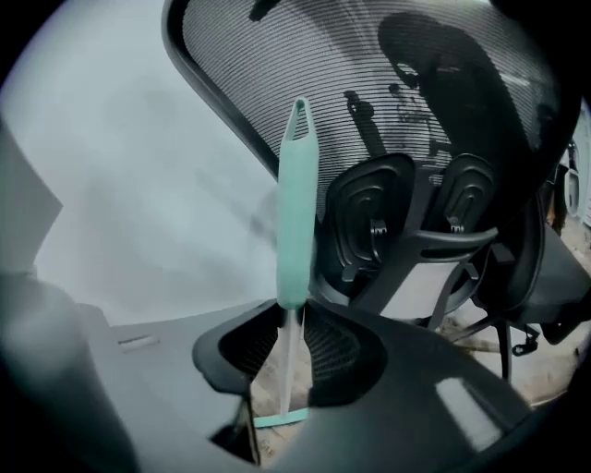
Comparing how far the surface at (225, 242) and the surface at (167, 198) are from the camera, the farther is the surface at (225, 242).
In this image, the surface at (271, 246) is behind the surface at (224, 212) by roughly sixteen centimetres.
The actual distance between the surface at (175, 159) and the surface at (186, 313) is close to forty-four centimetres.
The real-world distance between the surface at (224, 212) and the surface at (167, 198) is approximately seventeen centimetres.
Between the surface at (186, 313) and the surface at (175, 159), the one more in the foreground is the surface at (175, 159).
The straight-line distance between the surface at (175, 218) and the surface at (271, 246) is thirty-six centimetres.
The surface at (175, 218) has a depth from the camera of thirty centimetres.
